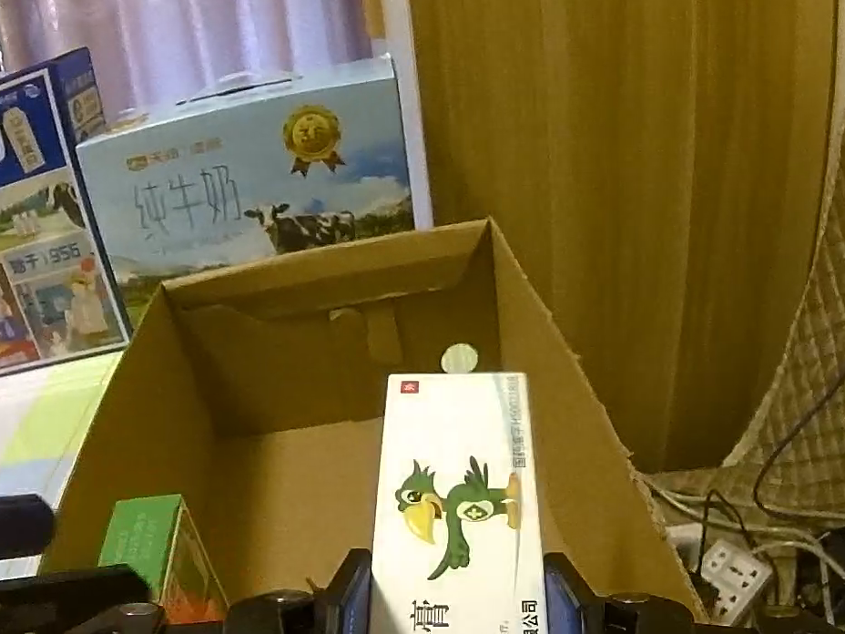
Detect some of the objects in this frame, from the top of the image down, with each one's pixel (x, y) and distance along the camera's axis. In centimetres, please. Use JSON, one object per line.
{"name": "light blue milk box", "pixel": [185, 187], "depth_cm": 50.9}
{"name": "brown cardboard box", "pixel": [253, 393], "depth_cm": 44.6}
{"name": "white power strip", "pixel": [739, 577], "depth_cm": 67.1}

